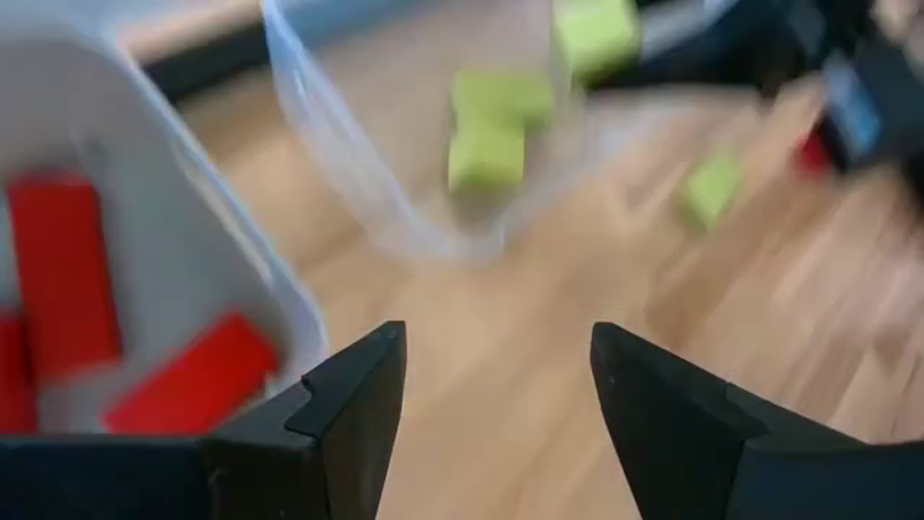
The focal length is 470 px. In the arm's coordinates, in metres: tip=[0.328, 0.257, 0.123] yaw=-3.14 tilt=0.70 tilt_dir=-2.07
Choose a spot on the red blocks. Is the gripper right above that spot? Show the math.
Red blocks: at (65, 275)
Spot straight below the gripper: (385, 366)
Offset right in the picture ≈ -0.128 m
Offset up in the picture ≈ 0.031 m
Picture right, in the arm's axes = (cos(yaw), sin(yaw)) = (cos(-3.14), sin(-3.14)) = (-1.000, -0.002)
Picture up, in the arm's axes = (-sin(yaw), cos(yaw)) = (0.002, -1.000)
Move = offset right · picture right + offset up · picture up = -0.128 · (-1.000, -0.002) + 0.031 · (0.002, -1.000) = (0.128, -0.031) m
Goal = tip + move = (0.328, 0.257) + (0.128, -0.031) = (0.456, 0.226) m
Distance to move = √(0.128² + (-0.031)²) = 0.132 m
Lined up (within 0.02 m)? 0.132 ≥ 0.02, so no
